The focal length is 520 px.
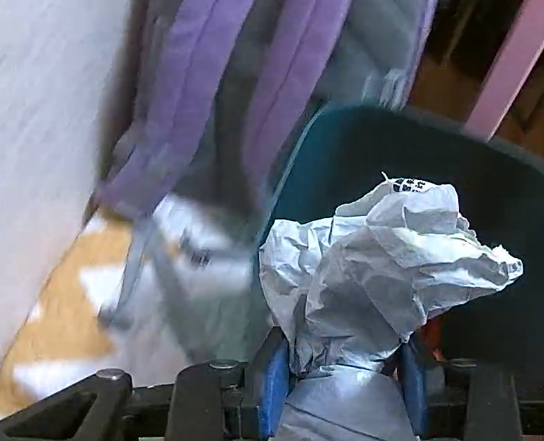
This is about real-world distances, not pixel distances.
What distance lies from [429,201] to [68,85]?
45.7cm

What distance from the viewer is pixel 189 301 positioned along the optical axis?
575 millimetres

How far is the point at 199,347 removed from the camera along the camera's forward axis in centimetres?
54.5

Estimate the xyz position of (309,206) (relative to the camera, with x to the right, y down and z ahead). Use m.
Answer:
(0.030, -0.011, 0.415)

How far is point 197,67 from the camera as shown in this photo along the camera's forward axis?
495 millimetres

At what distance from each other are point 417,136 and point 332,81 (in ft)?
0.500

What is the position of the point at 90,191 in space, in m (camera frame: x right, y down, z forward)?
(-0.228, -0.035, 0.617)

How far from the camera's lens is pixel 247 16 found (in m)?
0.491

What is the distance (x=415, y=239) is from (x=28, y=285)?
0.531 m

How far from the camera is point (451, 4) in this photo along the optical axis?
5.668ft

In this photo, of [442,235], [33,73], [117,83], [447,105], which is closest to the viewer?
[442,235]

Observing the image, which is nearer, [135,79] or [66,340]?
[66,340]

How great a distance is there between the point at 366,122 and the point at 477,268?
0.979 feet

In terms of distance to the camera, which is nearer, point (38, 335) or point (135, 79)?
point (38, 335)

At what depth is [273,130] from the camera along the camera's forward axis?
1.756 ft

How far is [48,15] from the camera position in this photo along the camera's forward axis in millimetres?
407

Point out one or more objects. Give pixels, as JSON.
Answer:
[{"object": "dark teal bin", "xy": [419, 171]}]

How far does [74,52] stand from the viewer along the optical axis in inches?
18.71
